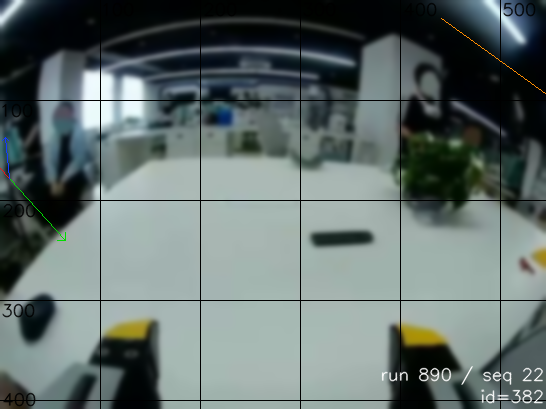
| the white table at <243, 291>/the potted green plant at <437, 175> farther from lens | the potted green plant |
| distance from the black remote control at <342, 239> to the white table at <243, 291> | 25.6 cm |
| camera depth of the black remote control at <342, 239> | 47.9 cm |
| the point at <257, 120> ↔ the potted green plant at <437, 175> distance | 132.8 cm |
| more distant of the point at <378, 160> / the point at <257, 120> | the point at <378, 160> |
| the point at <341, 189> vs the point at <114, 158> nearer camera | the point at <341, 189> |
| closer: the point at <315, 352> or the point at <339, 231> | the point at <315, 352> |
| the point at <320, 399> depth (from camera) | 17.3 cm |
